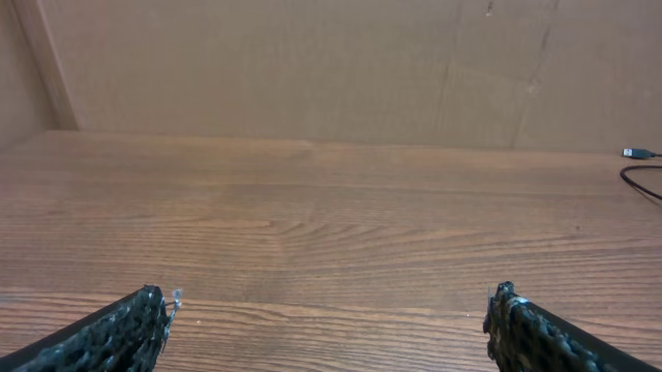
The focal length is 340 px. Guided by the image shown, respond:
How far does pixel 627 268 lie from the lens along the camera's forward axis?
35.1cm

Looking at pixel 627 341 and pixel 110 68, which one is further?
pixel 110 68

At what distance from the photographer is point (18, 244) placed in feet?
1.176

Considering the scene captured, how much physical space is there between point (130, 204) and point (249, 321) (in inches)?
10.11

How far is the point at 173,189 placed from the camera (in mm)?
462

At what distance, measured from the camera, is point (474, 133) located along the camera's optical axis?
0.609 metres

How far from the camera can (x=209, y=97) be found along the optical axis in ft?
1.962

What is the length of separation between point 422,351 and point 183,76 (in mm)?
561

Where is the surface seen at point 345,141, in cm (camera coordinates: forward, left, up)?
(62.4, -2.5, 8.4)

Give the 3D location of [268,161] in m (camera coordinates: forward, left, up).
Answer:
(0.543, 0.103, 0.040)

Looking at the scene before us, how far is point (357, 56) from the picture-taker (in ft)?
1.817

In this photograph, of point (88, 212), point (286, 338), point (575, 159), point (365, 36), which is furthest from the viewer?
point (575, 159)

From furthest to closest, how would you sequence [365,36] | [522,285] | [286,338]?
1. [365,36]
2. [522,285]
3. [286,338]

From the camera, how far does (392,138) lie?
0.621 metres

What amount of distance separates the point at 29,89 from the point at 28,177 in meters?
0.228

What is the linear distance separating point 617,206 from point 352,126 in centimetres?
41.1

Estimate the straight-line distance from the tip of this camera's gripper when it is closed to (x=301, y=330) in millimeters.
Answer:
202

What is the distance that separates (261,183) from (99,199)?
20.9cm

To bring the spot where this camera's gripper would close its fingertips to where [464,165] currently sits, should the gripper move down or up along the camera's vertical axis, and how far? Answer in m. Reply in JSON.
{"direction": "up", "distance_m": 0.068}

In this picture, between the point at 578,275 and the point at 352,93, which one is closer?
the point at 578,275

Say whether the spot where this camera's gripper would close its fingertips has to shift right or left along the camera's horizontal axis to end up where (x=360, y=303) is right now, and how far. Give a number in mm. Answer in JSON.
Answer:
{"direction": "right", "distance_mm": 26}

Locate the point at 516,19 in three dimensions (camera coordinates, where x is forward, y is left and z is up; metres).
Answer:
(0.516, -0.286, 0.260)

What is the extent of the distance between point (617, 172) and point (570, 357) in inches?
25.16

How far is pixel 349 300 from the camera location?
30.6cm

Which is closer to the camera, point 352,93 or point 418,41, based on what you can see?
point 418,41

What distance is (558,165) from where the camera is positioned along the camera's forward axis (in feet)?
1.832

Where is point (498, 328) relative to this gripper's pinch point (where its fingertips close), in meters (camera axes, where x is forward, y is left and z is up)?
(-0.002, -0.048, -0.006)
